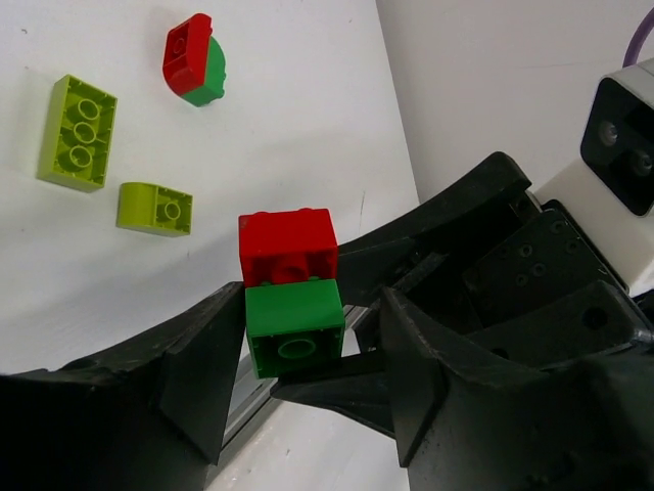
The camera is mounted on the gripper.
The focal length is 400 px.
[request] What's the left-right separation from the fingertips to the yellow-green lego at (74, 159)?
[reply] Left: 5.9 in.
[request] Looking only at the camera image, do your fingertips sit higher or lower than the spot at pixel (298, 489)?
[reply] Higher.
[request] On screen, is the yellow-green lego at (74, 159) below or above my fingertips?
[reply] Above.
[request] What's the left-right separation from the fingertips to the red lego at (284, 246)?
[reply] Left: 0.3 in.
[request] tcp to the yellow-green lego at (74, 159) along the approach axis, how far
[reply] 4.5 in.
